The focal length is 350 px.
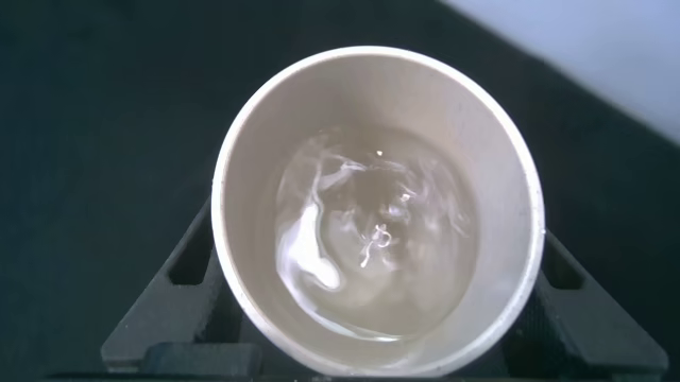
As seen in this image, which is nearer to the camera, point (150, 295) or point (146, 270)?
point (150, 295)

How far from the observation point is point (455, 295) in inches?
3.89

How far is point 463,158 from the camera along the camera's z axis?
100mm

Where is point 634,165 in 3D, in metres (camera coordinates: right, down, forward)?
(0.237, -0.024, 0.272)

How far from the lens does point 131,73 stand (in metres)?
0.301

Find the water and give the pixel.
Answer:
(372,227)

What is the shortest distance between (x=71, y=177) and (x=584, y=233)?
39.0cm

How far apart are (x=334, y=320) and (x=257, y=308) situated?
0.153 feet

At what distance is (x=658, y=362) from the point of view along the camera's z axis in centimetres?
6.3

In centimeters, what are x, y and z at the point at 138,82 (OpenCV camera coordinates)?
(-17.3, -9.8, 29.8)

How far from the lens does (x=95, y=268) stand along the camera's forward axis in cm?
24.2

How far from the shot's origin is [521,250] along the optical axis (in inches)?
3.05

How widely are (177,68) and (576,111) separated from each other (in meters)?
0.346

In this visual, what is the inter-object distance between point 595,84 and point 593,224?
136mm

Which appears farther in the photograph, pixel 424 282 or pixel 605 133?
pixel 605 133

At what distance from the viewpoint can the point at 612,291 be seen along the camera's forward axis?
0.767 ft

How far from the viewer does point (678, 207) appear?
259 millimetres

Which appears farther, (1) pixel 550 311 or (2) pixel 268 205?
(2) pixel 268 205
